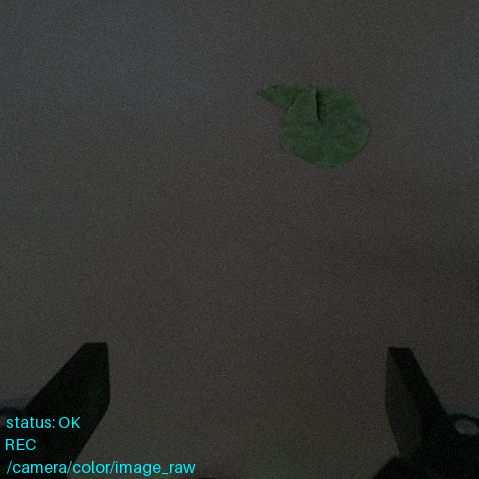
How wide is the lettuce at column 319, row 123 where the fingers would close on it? 111 mm
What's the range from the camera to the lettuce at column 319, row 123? 618 mm
